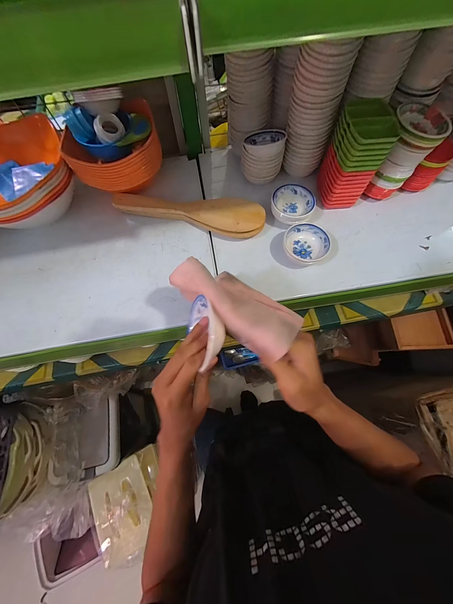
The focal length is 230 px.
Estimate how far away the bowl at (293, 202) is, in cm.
49.2
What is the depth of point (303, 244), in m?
0.441
